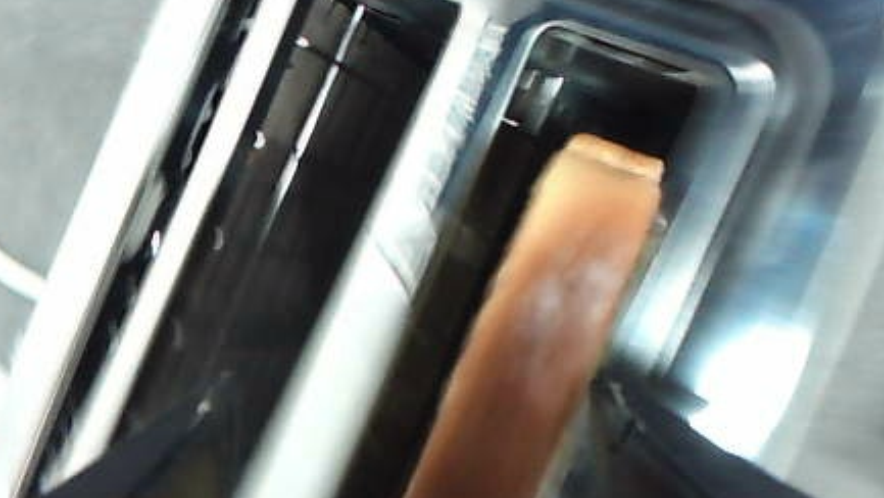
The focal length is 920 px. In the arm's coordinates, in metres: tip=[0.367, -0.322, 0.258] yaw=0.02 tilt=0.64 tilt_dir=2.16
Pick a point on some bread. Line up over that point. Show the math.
Bread: at (535, 399)
Spot straight below the gripper: (482, 427)
Gap right in the picture ≈ 0.008 m
Gap up in the picture ≈ 0.004 m
Picture right, in the arm's axes = (cos(yaw), sin(yaw)) = (cos(0.02), sin(0.02)) = (1.000, 0.020)
Picture up, in the arm's axes = (-sin(yaw), cos(yaw)) = (-0.020, 1.000)
Move = gap right × picture right + gap up × picture up = 0.008 × (1.000, 0.020) + 0.004 × (-0.020, 1.000) = (0.008, 0.004) m
New position = tip + move = (0.367, -0.322) + (0.008, 0.004) = (0.375, -0.318) m
Distance to move = √(0.008² + 0.004²) = 0.009 m
Lined up to begin with (within 0.02 m)? 0.009 < 0.02, so yes
